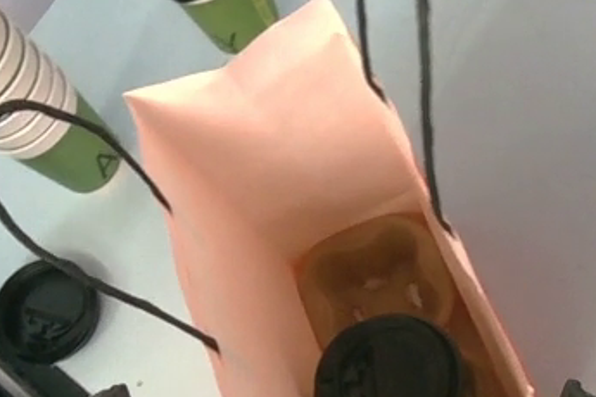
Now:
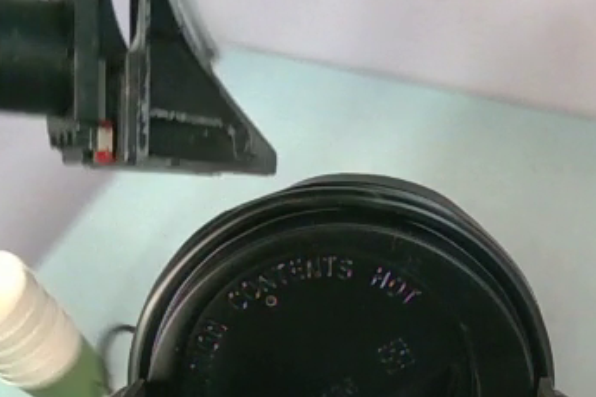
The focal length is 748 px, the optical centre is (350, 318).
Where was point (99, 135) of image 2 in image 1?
moved
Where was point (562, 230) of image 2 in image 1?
out of view
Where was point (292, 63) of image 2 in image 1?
out of view
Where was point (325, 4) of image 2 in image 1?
out of view
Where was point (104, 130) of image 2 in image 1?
out of view
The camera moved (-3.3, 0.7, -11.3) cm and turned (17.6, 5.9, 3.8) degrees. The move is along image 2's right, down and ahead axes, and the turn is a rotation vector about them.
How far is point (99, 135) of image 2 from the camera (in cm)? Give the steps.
In image 1: it moved, so can't triangulate
Depth ≈ 34.2 cm
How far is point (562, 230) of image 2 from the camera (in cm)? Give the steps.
In image 1: out of view, so can't triangulate
Depth ≈ 77.0 cm
